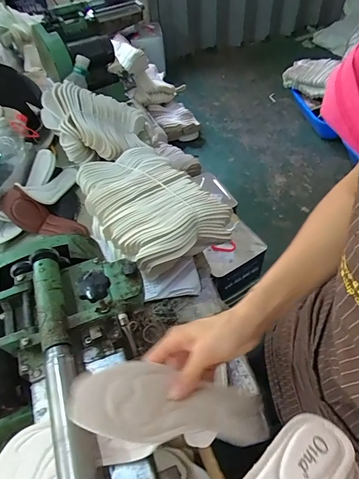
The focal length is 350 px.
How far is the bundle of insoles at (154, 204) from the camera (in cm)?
81.3
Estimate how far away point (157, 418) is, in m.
0.349
